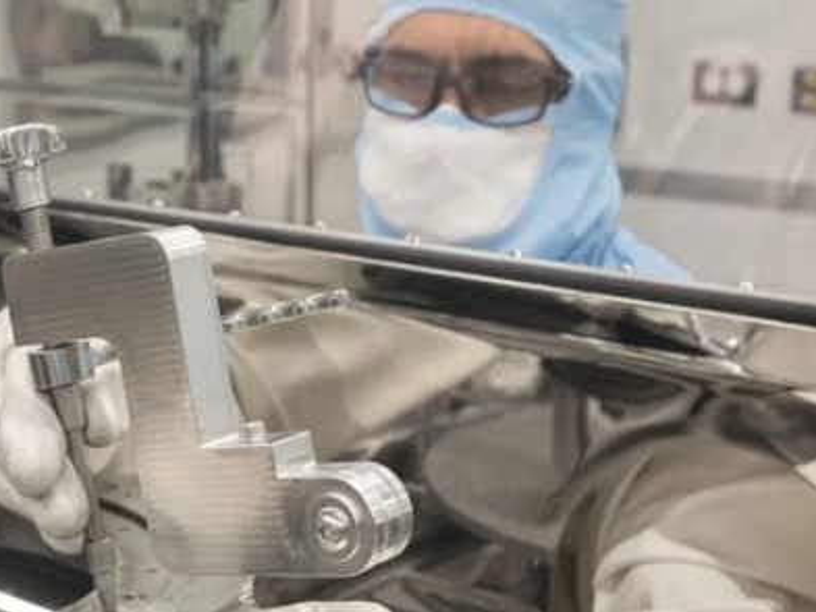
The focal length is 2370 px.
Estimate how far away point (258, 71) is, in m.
2.228
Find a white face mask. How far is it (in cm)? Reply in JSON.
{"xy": [449, 175], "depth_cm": 171.3}
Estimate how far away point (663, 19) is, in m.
2.084
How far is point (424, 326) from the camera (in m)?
1.496
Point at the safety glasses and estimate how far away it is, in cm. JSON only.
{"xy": [470, 86], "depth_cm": 178.1}
